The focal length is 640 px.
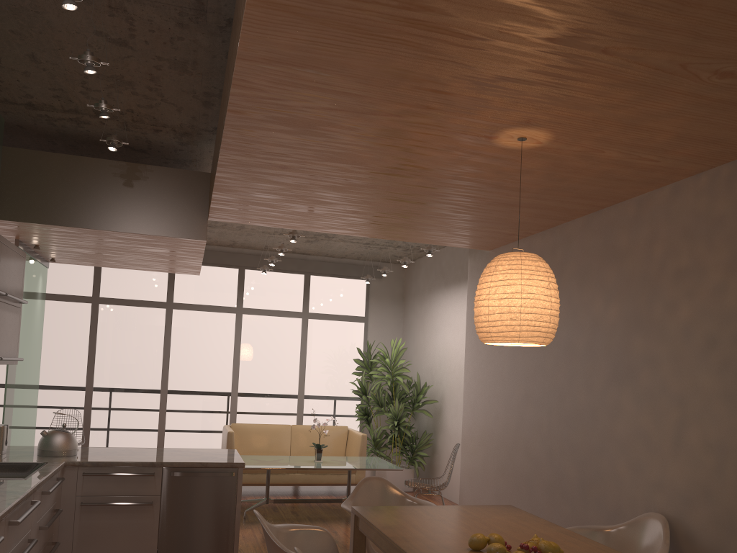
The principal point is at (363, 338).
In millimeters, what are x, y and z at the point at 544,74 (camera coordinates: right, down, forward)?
(712, -1038, 2502)

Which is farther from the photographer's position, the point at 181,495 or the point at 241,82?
the point at 181,495

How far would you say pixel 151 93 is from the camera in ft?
14.1

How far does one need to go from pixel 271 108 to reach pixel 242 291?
6.91 m

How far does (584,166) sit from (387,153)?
3.61 feet

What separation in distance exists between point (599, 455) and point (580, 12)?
9.79 feet

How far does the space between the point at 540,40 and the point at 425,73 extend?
0.48 metres

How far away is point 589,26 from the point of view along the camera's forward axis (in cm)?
215

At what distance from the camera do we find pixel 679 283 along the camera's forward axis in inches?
144

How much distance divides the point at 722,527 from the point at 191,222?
4281 millimetres

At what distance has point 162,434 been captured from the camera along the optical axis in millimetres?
9300

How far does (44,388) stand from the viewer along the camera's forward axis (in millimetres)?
8904

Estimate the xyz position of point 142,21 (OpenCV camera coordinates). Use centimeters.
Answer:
(-118, -169, 339)

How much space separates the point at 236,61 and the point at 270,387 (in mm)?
7537

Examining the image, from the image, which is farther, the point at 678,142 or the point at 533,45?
the point at 678,142

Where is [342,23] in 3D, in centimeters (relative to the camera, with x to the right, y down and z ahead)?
(-7, -109, 221)

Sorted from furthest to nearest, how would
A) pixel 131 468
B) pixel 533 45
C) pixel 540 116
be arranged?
pixel 131 468 > pixel 540 116 > pixel 533 45

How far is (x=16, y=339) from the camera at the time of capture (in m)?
4.15

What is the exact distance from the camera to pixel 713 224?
3440 millimetres

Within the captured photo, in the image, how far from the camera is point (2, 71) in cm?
406

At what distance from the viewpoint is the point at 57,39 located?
3.62 meters

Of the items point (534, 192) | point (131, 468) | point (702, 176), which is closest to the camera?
point (702, 176)

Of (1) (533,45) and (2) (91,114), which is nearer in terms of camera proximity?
(1) (533,45)
